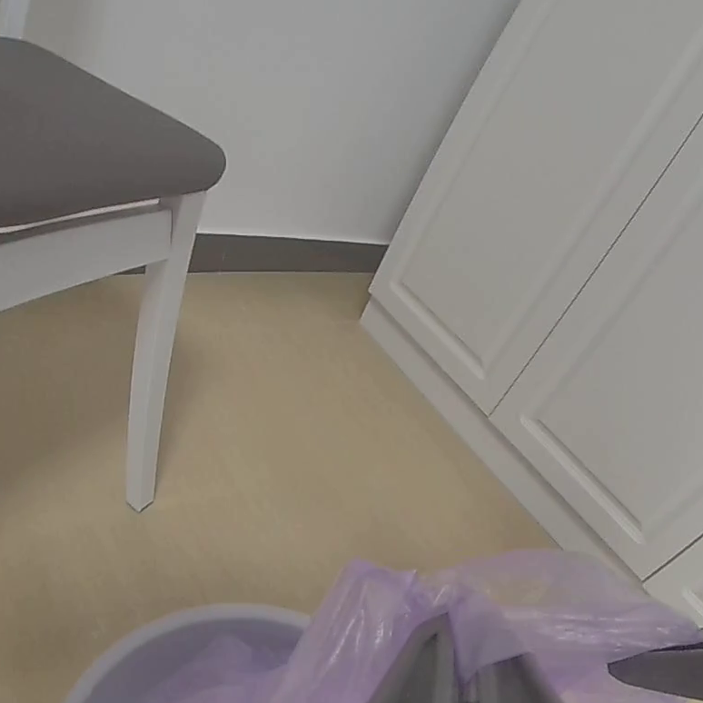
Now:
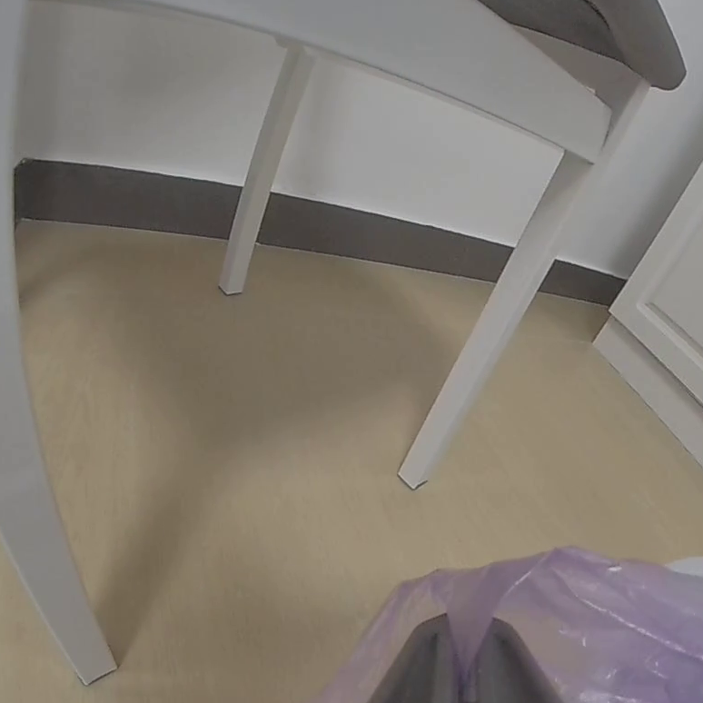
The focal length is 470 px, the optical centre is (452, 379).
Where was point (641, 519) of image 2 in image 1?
[372, 499]
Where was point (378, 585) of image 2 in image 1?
[107, 600]
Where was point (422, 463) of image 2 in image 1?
[138, 491]
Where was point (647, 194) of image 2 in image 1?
[413, 164]
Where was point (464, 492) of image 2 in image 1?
[188, 505]
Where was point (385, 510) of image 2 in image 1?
[114, 535]
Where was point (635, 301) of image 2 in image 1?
[389, 279]
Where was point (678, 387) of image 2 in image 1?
[431, 360]
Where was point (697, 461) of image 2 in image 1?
[452, 428]
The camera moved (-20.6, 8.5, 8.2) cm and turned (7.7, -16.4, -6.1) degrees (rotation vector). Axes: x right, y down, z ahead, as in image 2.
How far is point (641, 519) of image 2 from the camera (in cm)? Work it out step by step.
Same point in image 1: (372, 499)
Lens distortion: too large to triangulate
Depth by eye ≈ 60.5 cm
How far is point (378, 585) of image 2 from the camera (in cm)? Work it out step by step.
Same point in image 1: (107, 600)
Lens distortion: too large to triangulate
Depth by eye ≈ 38.0 cm
